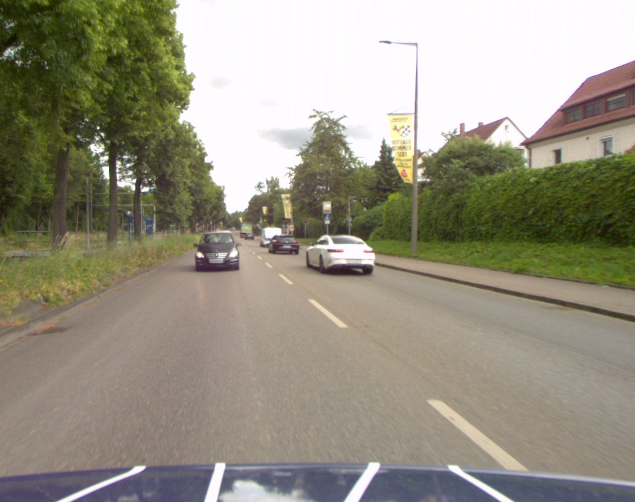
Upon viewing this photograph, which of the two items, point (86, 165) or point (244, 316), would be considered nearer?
point (244, 316)

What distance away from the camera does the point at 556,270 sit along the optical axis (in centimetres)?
1558

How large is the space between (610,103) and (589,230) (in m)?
19.1

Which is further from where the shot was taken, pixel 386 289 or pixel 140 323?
pixel 386 289

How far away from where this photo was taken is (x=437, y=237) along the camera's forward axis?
26670 millimetres

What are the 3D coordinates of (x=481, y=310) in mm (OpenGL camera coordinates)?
(3204, -1220, -10469)

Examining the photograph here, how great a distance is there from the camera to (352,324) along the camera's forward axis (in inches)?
329

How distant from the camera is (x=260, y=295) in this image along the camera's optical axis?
464 inches

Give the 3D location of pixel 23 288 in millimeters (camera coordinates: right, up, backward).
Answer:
(-5507, -711, -7580)

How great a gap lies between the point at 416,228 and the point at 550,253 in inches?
323

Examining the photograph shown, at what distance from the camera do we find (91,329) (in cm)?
750

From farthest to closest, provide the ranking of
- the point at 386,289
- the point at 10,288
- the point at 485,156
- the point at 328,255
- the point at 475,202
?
the point at 485,156 > the point at 475,202 > the point at 328,255 > the point at 386,289 > the point at 10,288

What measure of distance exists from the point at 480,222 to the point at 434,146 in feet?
37.2

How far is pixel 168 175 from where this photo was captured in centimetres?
2629

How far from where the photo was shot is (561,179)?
18134mm

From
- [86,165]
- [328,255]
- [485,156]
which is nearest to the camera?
[328,255]

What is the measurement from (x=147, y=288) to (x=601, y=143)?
29428mm

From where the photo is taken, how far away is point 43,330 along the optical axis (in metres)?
7.08

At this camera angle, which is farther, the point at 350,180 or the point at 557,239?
the point at 350,180

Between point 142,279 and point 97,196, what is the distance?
55.5 metres

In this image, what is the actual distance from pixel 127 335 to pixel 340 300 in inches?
211

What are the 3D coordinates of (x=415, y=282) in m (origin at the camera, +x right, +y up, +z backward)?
(2.90, -1.00, -15.68)

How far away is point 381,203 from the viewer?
44748 mm
